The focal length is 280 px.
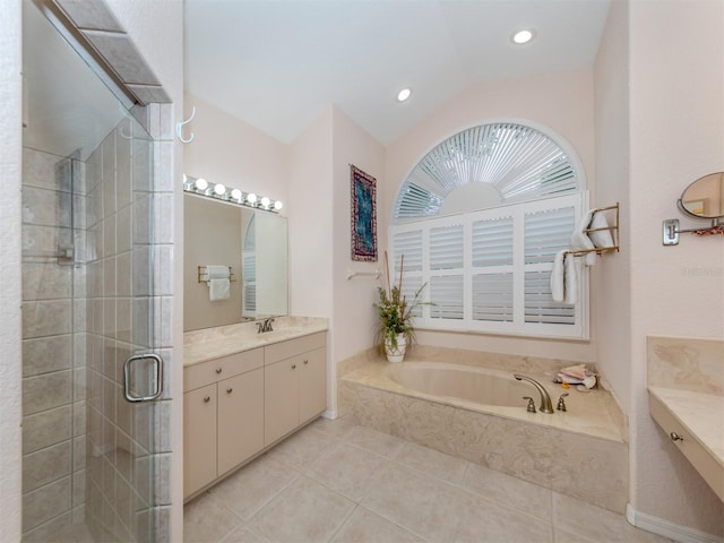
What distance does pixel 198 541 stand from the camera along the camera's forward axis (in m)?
1.39

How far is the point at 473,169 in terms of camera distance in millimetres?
2861

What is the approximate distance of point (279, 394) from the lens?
2.13 metres

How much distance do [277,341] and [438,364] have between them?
161cm

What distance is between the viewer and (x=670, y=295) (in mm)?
1381

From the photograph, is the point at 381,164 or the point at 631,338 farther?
the point at 381,164

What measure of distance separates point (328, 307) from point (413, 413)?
1102mm

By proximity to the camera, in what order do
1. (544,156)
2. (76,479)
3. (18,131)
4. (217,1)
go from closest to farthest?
1. (18,131)
2. (76,479)
3. (217,1)
4. (544,156)

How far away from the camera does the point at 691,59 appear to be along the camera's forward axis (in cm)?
135

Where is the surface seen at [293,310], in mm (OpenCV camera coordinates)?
(-665, 379, 2766)

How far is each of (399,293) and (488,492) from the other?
6.14 ft

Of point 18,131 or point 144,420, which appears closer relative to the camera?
point 18,131

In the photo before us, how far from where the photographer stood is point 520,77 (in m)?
2.60

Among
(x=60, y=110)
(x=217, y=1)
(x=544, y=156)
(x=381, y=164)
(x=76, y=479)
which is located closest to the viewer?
(x=60, y=110)

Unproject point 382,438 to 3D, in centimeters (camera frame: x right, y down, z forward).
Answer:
(16, 131, 224)

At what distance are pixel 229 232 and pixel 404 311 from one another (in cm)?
190

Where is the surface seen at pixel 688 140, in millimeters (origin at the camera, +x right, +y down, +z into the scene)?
(1548, -620, 1351)

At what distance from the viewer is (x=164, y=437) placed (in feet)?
4.07

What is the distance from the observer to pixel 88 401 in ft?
4.29

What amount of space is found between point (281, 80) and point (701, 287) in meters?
2.85

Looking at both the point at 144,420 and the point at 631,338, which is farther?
the point at 631,338

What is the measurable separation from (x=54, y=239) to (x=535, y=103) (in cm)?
346

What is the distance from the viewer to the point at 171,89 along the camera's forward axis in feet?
4.05
